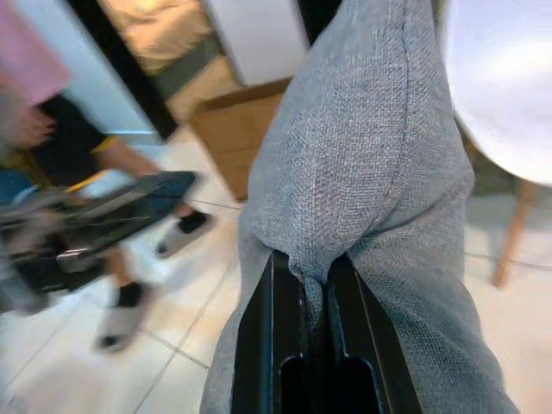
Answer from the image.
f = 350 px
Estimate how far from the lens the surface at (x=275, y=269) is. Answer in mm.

81 mm

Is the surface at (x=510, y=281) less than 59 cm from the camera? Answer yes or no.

No

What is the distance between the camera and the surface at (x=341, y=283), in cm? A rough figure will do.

8 cm

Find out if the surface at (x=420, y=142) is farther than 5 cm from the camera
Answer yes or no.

Yes

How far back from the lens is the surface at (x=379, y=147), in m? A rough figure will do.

0.09 m

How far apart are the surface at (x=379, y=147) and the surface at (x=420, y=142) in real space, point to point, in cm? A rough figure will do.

1 cm

